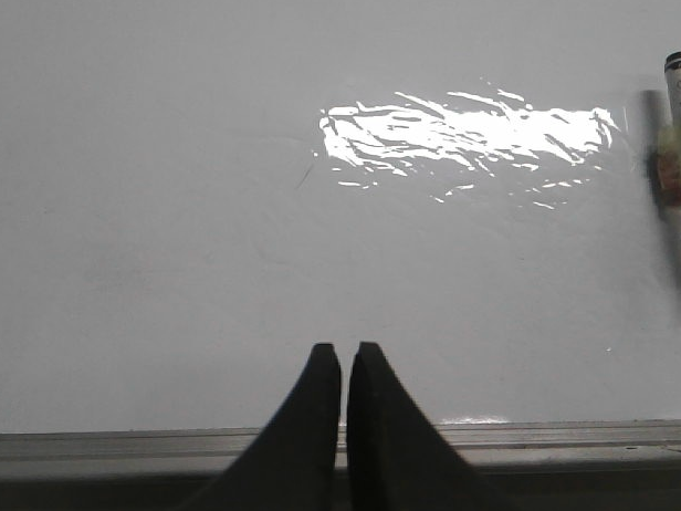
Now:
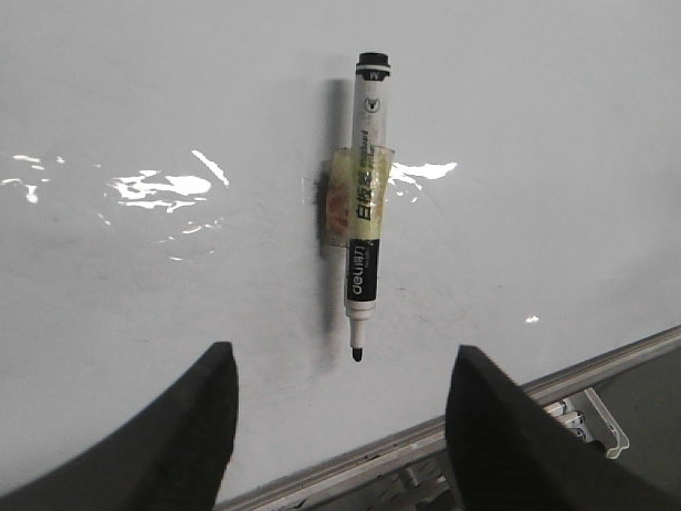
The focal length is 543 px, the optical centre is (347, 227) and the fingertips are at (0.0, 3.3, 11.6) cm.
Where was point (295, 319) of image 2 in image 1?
[646, 268]
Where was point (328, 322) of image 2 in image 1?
[680, 278]
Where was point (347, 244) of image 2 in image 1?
out of view
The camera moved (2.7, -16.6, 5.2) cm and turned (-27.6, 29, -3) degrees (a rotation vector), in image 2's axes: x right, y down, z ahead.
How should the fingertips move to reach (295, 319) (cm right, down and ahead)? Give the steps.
In image 1: (646, 268)
Lens distortion: small
Corrected for the turn = (646, 268) rotated by (27.6, -29, 3) degrees = (355, 9)
Shift in y = 9 - 319 = -310 px
Pixels from centre = 9 - 227 = -218 px
Depth = (focal length * move down - pixels from centre * move ahead) / shift = (543 * (-16.6) - (-218) * 5.2) / (-310) = (-9013.8 - (-1133.6)) / (-310) = -7880.2 / (-310) = 25.4 cm
Right of the camera = (x - centre x) * depth / focal length = (295 - 347) * 25.4 / 543 = -2.4 cm
Down from the camera = (y - centre y) * depth / focal length = (319 - 227) * 25.4 / 543 = 4.3 cm
From the fingertips = (right, down, depth) - fingertips = (-2.4, 4.3, 25.4) - (0.0, 3.3, 11.6) = (-2.4, 1.0, 13.8) cm
Between the fingers? no
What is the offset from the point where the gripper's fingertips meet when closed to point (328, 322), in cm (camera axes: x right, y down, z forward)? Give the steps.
In image 1: (680, 278)
Lens distortion: small
Corrected for the turn = (680, 278) rotated by (27.6, -29, 3) degrees = (381, 22)
Shift in y = 22 - 322 = -300 px
Pixels from centre = 22 - 227 = -205 px
Depth = (focal length * move down - pixels from centre * move ahead) / shift = (543 * (-16.6) - (-205) * 5.2) / (-300) = (-9013.8 - (-1066)) / (-300) = -7947.8 / (-300) = 26.5 cm
Right of the camera = (x - centre x) * depth / focal length = (328 - 347) * 26.5 / 543 = -0.9 cm
Down from the camera = (y - centre y) * depth / focal length = (322 - 227) * 26.5 / 543 = 4.6 cm
From the fingertips = (right, down, depth) - fingertips = (-0.9, 4.6, 26.5) - (0.0, 3.3, 11.6) = (-0.9, 1.3, 14.9) cm
Between the fingers? no
